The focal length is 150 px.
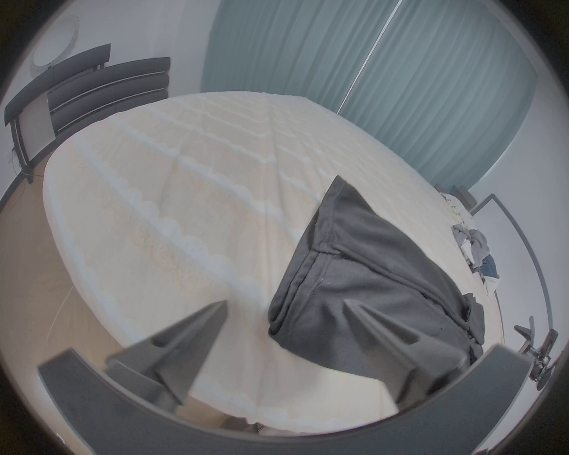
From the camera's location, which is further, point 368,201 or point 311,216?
point 368,201

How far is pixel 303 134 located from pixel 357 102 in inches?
50.92

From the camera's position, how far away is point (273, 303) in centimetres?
10.7

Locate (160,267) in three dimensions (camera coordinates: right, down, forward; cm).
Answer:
(-8.8, 2.9, 9.1)

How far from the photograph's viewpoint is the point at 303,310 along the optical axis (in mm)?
112

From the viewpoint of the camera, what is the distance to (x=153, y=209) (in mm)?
111

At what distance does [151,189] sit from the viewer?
0.12 m

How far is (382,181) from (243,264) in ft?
1.37

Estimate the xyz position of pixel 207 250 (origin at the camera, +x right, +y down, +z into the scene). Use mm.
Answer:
(-59, 18, 111)

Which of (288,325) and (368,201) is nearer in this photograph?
(288,325)

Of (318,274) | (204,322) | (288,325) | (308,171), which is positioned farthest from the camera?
(308,171)

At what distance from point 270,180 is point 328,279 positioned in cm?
13.1

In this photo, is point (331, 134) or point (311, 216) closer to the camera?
point (311, 216)

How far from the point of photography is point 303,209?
180 millimetres

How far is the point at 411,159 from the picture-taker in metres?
1.18

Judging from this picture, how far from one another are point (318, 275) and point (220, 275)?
84mm

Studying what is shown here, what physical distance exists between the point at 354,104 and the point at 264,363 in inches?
66.67

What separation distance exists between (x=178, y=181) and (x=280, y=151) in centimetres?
17.0

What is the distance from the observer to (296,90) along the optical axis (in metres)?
1.16

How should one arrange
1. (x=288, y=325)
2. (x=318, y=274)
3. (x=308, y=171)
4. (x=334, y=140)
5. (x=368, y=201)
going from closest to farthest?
1. (x=288, y=325)
2. (x=318, y=274)
3. (x=308, y=171)
4. (x=368, y=201)
5. (x=334, y=140)

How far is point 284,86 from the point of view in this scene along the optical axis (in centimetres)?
116.1

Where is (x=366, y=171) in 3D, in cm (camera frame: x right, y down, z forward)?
(21.1, -14.4, 35.0)

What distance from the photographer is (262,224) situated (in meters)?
0.14
